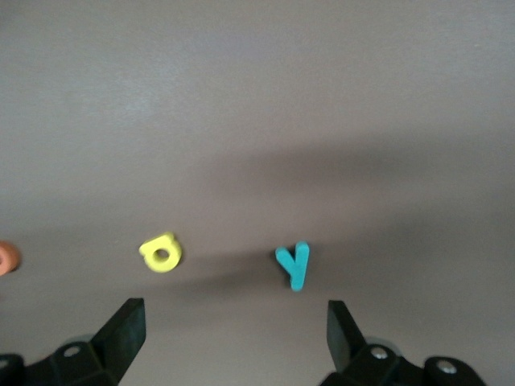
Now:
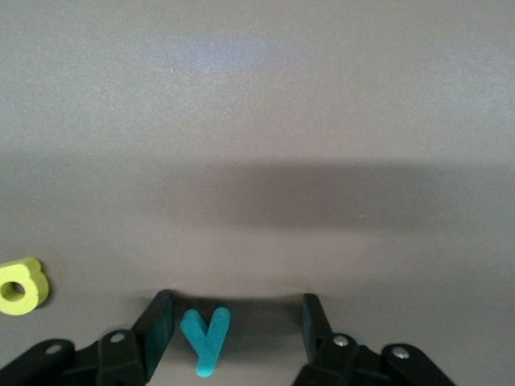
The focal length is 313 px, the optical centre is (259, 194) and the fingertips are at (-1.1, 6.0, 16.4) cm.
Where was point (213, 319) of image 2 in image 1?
[297, 249]
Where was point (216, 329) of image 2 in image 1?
[300, 256]
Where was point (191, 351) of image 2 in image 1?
[286, 274]
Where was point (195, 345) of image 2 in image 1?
[289, 269]
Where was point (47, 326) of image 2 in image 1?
[187, 276]
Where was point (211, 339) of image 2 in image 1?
[298, 264]
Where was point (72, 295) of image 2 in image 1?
[198, 253]
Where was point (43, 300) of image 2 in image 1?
[180, 259]
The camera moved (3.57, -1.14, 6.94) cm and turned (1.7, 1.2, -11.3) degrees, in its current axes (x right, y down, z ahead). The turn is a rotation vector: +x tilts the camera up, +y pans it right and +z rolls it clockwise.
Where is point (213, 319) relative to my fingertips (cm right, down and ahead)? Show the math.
Same point in image 1: (297, 249)
Lens distortion: small
With the camera's turn undone = (297, 249) rotated by (-1.7, -1.2, 11.3) degrees = (278, 264)
Shift in x = 278 - 213 = 65 px
Pixels from centre = 278 - 259 = 19 px
Depth = (focal length × move right - pixels from centre × move ahead) / shift = (313 × 3.57 - 19 × 6.94) / 65 = (1117.41 - 131.86) / 65 = 985.55 / 65 = 15.2 cm
Right of the camera = (x - centre x) × depth / focal length = (213 - 259) × 15.2 / 313 = -2.2 cm
Down from the camera = (y - centre y) × depth / focal length = (319 - 194) × 15.2 / 313 = 6.1 cm
Offset = (right, down, depth) - fingertips = (-2.2, 6.1, 15.2) - (-1.1, 6.0, 16.4) = (-1.1, 0.1, -1.2) cm
Between the fingers? yes
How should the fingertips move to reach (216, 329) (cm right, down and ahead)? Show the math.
Same point in image 1: (300, 256)
Lens distortion: small
With the camera's turn undone = (300, 256) rotated by (-1.7, -1.2, 11.3) degrees = (280, 272)
Shift in x = 280 - 216 = 64 px
Pixels from centre = 280 - 259 = 21 px
Depth = (focal length × move right - pixels from centre × move ahead) / shift = (313 × 3.57 - 21 × 6.94) / 64 = (1117.41 - 145.74) / 64 = 971.67 / 64 = 15.2 cm
Right of the camera = (x - centre x) × depth / focal length = (216 - 259) × 15.2 / 313 = -2.1 cm
Down from the camera = (y - centre y) × depth / focal length = (329 - 194) × 15.2 / 313 = 6.6 cm
Offset = (right, down, depth) - fingertips = (-2.1, 6.6, 15.2) - (-1.1, 6.0, 16.4) = (-1.0, 0.6, -1.2) cm
Between the fingers? yes
